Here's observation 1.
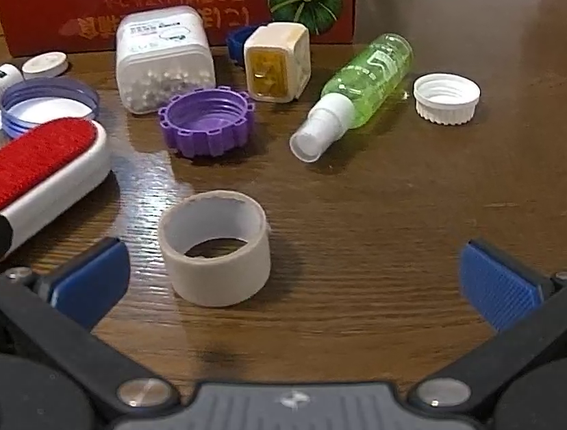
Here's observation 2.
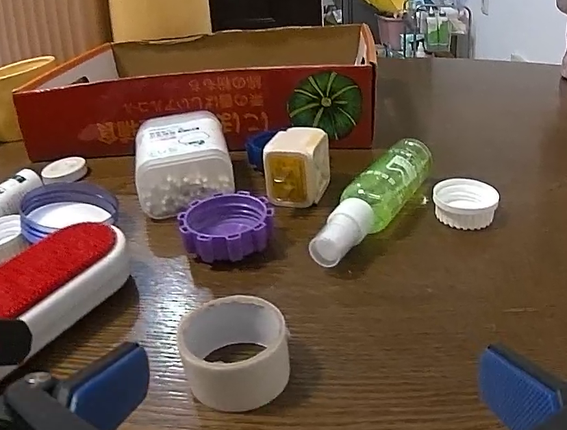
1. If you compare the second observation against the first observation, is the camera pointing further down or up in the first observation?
Down.
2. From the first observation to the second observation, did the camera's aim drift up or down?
Up.
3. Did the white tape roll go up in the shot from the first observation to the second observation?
No.
